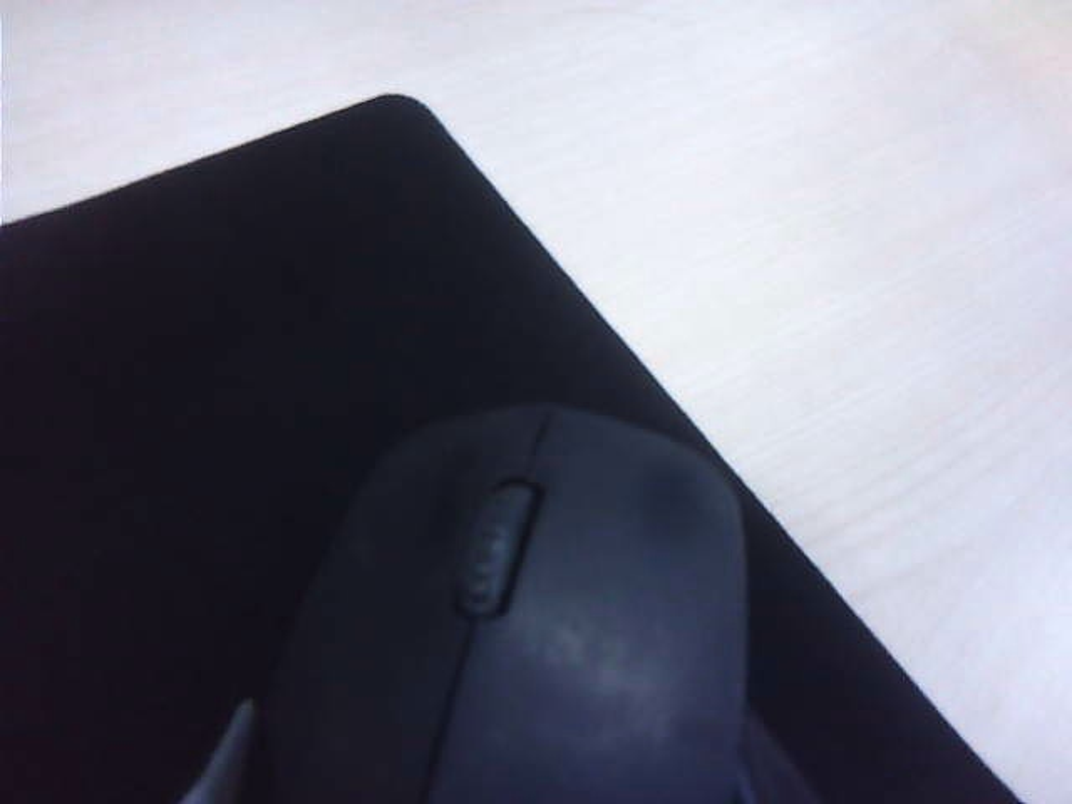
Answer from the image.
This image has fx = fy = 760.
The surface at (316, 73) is 0 millimetres above the table.
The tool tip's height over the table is 27 millimetres.
